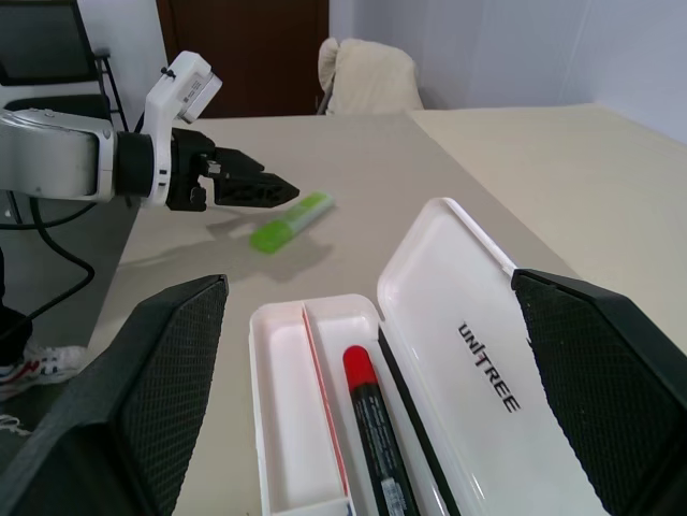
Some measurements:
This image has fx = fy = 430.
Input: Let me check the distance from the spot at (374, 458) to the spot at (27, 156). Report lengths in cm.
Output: Around 26.4 cm.
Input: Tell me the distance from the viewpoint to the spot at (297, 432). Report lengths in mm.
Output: Around 236 mm.
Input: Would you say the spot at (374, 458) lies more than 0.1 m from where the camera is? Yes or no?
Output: Yes.
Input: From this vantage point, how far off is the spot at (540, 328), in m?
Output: Around 0.089 m.
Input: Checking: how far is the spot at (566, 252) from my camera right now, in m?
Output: Around 0.392 m.
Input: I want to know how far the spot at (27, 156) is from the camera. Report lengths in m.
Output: Around 0.252 m.
